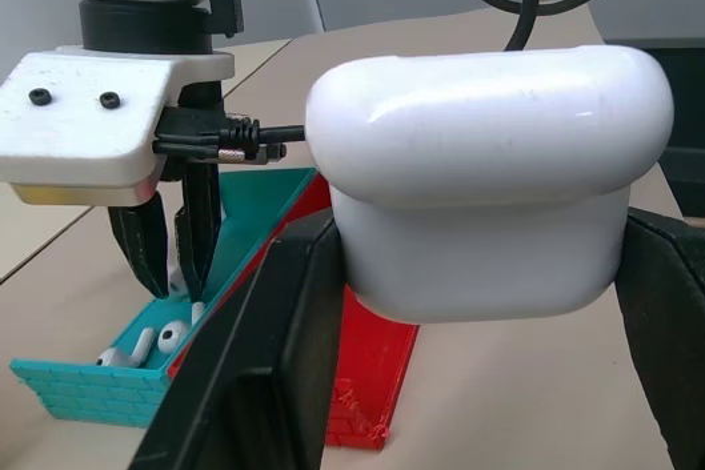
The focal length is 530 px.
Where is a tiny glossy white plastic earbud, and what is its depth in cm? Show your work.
Location: (164, 342)
Edges: (160, 350), (181, 322)
Apparent span = √((181 − 160)² + (350 − 322)²) = 35 px
True span ≈ 1.5 cm
Distance = focal length × true span ÷ apparent span = 530 × 1.5 ÷ 35 = 22.7 cm
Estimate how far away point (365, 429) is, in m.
0.173
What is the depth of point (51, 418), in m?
0.210
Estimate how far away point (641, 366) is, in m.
0.084
